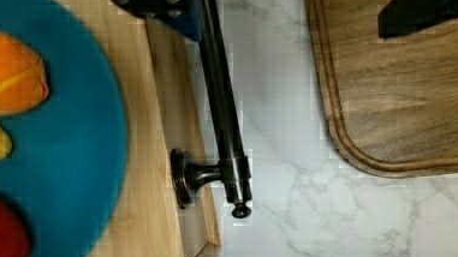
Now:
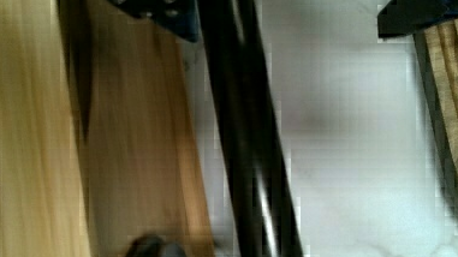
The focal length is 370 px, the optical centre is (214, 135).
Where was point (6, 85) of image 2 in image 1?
[130, 82]
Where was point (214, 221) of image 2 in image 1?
[207, 153]
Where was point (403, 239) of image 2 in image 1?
[305, 159]
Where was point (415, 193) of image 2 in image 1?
[312, 135]
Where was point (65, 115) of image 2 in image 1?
[154, 93]
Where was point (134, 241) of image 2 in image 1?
[172, 149]
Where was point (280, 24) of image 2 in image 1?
[244, 43]
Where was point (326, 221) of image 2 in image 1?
[267, 151]
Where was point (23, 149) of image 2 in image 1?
[138, 105]
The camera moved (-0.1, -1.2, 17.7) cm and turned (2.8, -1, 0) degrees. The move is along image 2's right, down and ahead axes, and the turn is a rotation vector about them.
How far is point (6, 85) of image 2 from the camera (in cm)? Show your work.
In image 1: (130, 82)
Lens distortion: small
Without the rotation = (130, 82) rotated by (-2.8, 1, 0) degrees = (137, 101)
Disparity in x = 137 − 6 = 131 px
Pixels from centre = 137 − 214 = -77 px
Depth = (focal length × move right − pixels from centre × move ahead) ÷ disparity = (370 × (-0.1) − (-77) × 17.7) ÷ 131 = (-37 − (-1362.9)) ÷ 131 = 1325.9 ÷ 131 = 10.1 cm
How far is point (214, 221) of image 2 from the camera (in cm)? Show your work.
In image 1: (207, 153)
Lens distortion: small
Without the rotation = (207, 153) rotated by (-2.8, 1, 0) degrees = (213, 171)
Disparity in y = 171 − 221 = -50 px
Pixels from centre = 171 − 135 = 36 px
Depth = (focal length × move down − pixels from centre × move ahead) ÷ disparity = (370 × (-1.2) − 36 × 17.7) ÷ (-50) = (-444 − 637.2) ÷ (-50) = -1081.2 ÷ (-50) = 21.6 cm
